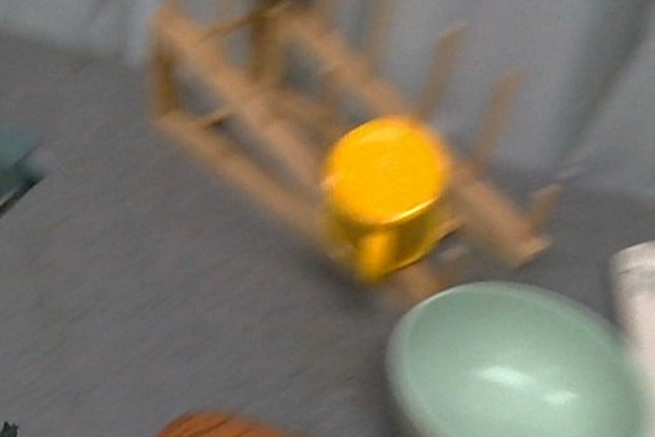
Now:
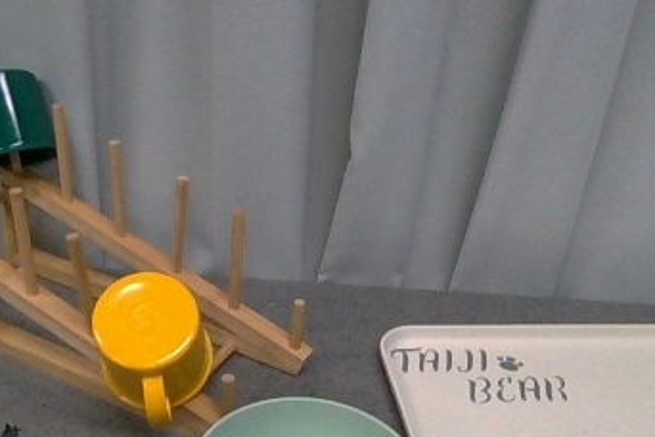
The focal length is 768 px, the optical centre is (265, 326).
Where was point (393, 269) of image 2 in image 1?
[652, 179]
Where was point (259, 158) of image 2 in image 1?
[537, 22]
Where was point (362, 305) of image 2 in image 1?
[606, 212]
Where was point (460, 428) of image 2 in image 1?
out of view
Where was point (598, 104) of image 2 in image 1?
out of view
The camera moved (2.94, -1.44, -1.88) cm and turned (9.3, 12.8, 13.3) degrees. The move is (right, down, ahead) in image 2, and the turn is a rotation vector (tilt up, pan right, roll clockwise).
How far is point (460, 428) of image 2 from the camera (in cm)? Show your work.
Match in image 1: out of view, so can't triangulate
Depth ~ 55.7 cm
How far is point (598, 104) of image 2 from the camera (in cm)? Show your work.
Match in image 1: out of view, so can't triangulate
Depth ~ 61.3 cm
